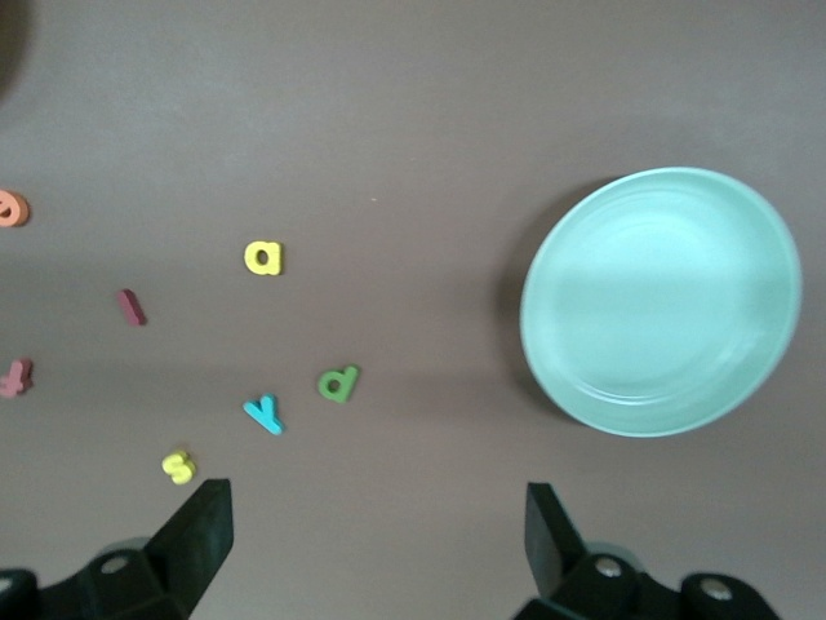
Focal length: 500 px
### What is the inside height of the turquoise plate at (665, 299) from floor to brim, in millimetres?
22 mm

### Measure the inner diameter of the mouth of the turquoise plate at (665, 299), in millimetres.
190 mm

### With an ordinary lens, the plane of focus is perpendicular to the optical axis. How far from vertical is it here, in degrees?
76 deg

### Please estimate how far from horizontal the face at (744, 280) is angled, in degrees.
23 deg

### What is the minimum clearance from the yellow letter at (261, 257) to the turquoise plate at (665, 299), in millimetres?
177 mm

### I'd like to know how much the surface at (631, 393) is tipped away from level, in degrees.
17 deg

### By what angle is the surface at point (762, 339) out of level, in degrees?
38 deg

